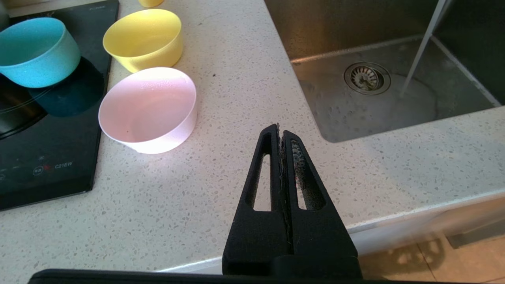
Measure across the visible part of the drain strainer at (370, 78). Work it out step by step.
Physical size ≈ 11.2 cm
Edges: (345, 72), (390, 84)
Size in pixels = √((390 - 345)² + (84 - 72)²) = 47 px
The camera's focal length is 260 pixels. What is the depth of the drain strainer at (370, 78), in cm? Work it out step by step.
Distance = focal length · physical size / size in pixels = 260 · 11.2 / 47 = 62.0 cm
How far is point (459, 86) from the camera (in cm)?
59.5
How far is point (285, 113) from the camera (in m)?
0.348
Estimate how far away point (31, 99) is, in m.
0.376
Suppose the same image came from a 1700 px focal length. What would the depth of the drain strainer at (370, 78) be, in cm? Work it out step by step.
Distance = focal length · physical size / size in pixels = 1700 · 11.2 / 47 = 405.1 cm
